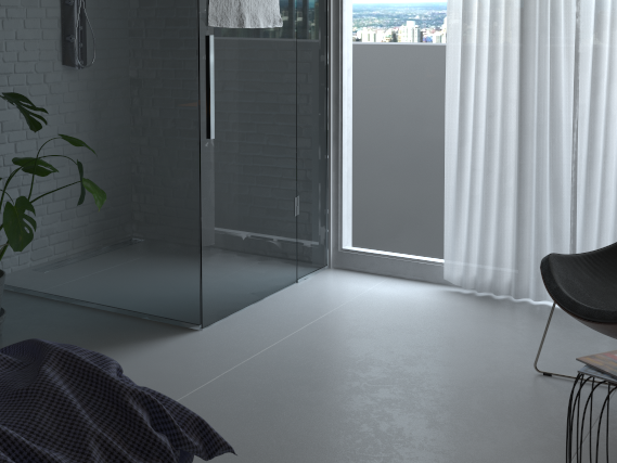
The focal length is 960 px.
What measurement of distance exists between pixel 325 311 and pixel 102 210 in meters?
1.12

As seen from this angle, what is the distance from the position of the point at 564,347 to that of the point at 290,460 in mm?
1514

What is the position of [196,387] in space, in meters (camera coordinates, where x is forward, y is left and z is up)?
(3.59, 0.41, -0.57)

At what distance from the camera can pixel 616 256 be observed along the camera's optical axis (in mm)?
3786

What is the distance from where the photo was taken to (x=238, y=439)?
10.4 feet

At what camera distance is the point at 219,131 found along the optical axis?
4144mm

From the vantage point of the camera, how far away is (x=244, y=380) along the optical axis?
367 cm

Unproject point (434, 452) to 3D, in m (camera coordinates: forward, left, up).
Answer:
(3.13, -0.39, -0.68)

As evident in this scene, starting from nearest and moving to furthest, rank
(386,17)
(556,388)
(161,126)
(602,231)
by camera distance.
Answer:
(556,388) → (161,126) → (602,231) → (386,17)

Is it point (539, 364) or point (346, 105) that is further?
point (346, 105)

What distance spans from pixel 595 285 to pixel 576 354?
43 cm

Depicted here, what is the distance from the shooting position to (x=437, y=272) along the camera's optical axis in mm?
4938

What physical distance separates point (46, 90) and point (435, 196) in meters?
2.00

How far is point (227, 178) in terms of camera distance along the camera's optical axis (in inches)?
167

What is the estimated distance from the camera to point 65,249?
178 inches

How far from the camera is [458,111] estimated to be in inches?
184

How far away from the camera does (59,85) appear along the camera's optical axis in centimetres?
434

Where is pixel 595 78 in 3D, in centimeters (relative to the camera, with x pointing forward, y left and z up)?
(426, -126, 67)

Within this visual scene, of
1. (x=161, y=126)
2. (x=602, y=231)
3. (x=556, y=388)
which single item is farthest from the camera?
(x=602, y=231)

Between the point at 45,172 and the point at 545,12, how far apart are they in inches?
93.0

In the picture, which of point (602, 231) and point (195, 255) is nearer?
point (195, 255)

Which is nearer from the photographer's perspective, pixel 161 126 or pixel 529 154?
pixel 161 126

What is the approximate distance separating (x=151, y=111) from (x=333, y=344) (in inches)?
49.4
